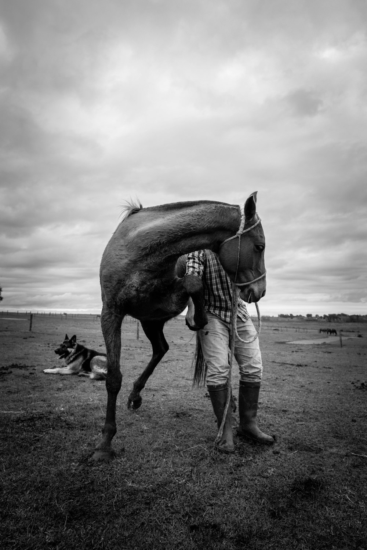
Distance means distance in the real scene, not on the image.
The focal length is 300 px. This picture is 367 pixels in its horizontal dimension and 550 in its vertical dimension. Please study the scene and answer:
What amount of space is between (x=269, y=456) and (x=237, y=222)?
284cm

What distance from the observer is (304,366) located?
40.6ft

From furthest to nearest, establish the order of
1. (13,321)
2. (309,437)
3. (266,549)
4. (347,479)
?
(13,321)
(309,437)
(347,479)
(266,549)

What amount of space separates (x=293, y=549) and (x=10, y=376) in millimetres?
7861

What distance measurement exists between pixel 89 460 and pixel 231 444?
5.52 feet

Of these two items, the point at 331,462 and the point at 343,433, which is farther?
the point at 343,433

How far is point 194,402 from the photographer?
6039 mm

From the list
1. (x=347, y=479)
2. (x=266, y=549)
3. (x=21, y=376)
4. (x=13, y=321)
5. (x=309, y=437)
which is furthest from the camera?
(x=13, y=321)

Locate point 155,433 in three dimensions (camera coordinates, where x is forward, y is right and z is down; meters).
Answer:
(4.25, -0.40, 2.23)

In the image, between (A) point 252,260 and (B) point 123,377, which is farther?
(B) point 123,377

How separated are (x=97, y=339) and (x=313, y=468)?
21262 millimetres

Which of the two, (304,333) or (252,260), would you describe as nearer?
(252,260)

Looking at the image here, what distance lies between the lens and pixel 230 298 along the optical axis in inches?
171

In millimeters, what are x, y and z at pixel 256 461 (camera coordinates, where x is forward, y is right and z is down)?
(3471, 842, 2150)

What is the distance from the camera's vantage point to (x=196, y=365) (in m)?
5.18

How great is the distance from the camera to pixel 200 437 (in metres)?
4.16

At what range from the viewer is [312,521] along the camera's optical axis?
8.03 feet

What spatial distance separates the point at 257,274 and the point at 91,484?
2.78 metres

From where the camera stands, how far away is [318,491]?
2.87 m

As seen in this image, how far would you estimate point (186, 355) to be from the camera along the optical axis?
15234mm

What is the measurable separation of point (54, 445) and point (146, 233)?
9.29 ft

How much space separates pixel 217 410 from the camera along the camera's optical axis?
402 centimetres

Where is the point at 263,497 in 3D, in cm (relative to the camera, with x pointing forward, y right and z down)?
(277, 74, 204)
